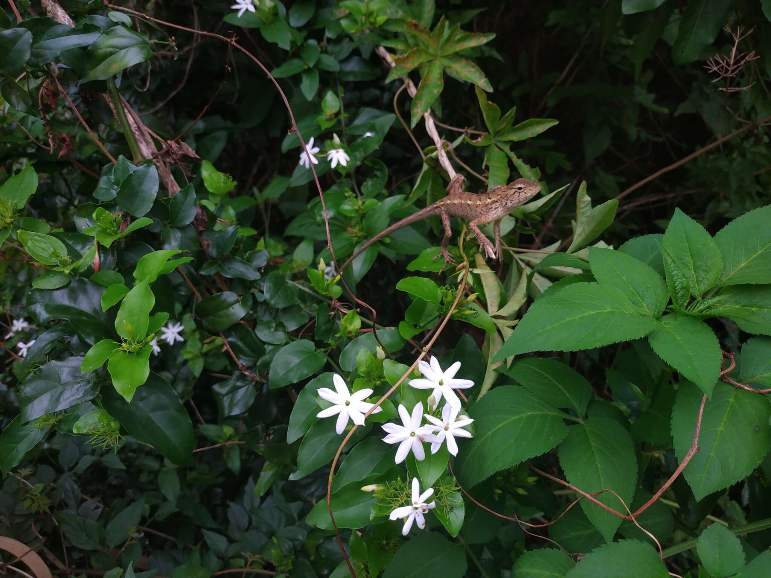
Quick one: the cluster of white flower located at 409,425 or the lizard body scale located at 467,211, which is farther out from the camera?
Of the lizard body scale located at 467,211 and the cluster of white flower located at 409,425, the one farther from the camera is the lizard body scale.

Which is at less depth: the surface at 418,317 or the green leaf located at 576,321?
Measured from the camera, the closer of the surface at 418,317 and the green leaf located at 576,321 is the green leaf located at 576,321.

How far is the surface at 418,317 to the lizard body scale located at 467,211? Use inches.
The real-world distance between the surface at 418,317 and the lizard body scale located at 467,211 is approximately 6.7 in.

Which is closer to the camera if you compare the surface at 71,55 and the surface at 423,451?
In the comparison between the surface at 71,55 and the surface at 423,451, the closer to the camera is the surface at 423,451.

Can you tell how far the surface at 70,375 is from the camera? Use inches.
Along the camera's viewing axis, the surface at 70,375 is 20.0 in out.

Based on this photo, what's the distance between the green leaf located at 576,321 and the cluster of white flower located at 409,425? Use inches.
As the crow flies, the green leaf located at 576,321 to the cluster of white flower located at 409,425 is 6.0 in.

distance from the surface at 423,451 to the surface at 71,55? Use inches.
The surface at 423,451 and the surface at 71,55 are 19.5 in apart.

